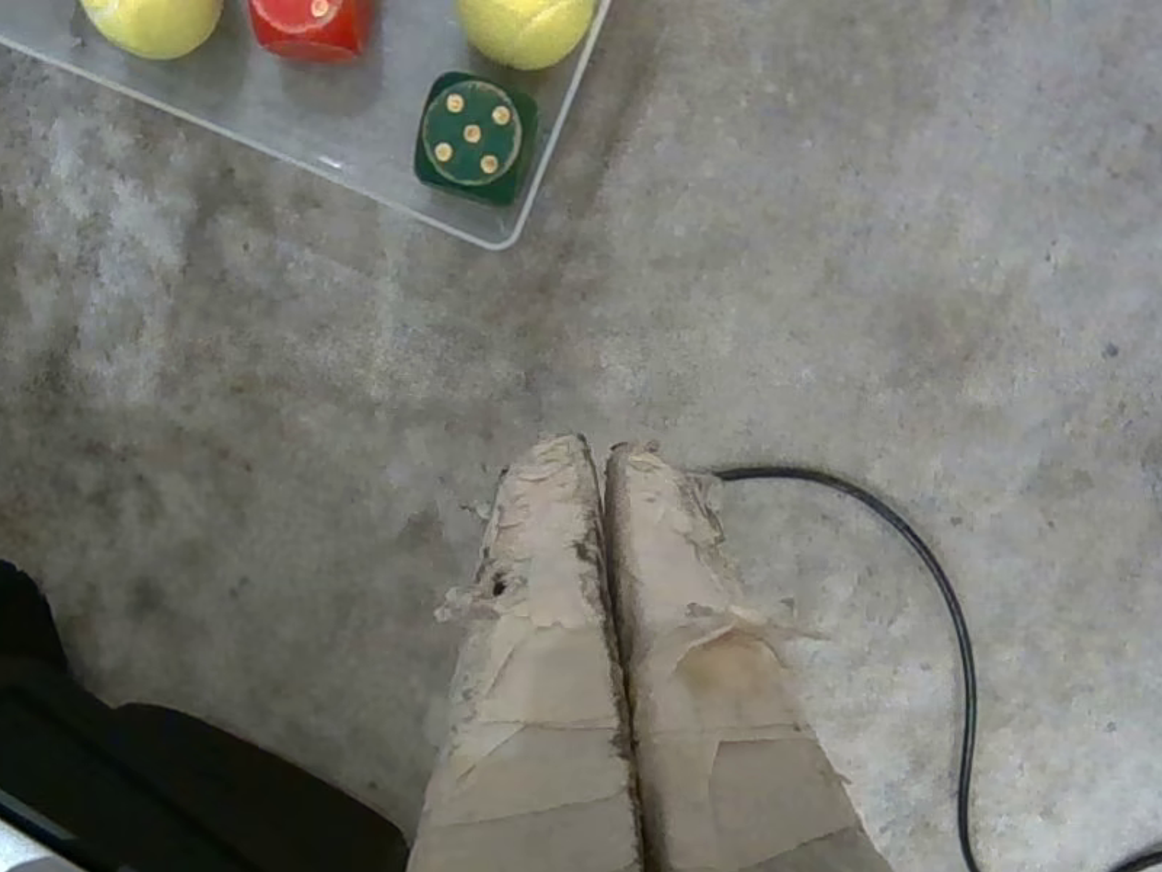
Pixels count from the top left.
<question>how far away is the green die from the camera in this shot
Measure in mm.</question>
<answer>roughly 422 millimeters</answer>
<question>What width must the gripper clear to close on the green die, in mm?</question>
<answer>roughly 53 millimeters</answer>
